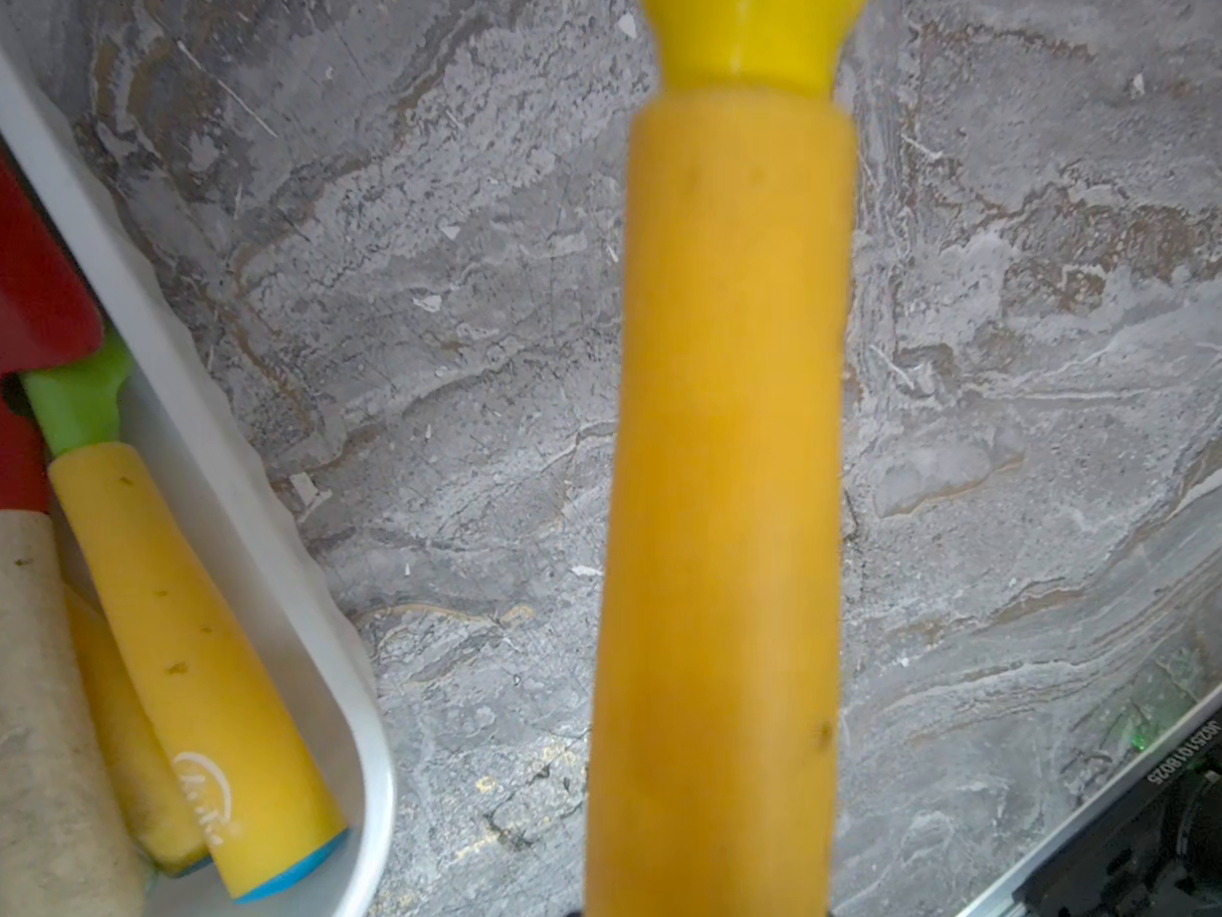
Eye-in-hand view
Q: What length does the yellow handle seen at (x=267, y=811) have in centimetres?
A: 9.9
